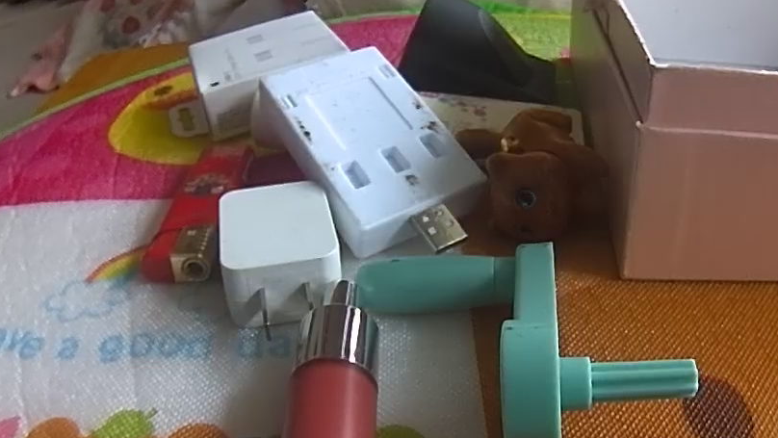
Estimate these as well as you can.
Listing them left to right as the camera sees them, which should I name first, the teal crank handle or the red lipstick tube? Answer: the red lipstick tube
Suppose the red lipstick tube stays put and the red lighter is blown away from it. Would the red lighter drift to the right in the photo? Answer: no
Should a gripper that must stay clear of the red lighter avoid moving right from the teal crank handle, as seen by the camera? Answer: no
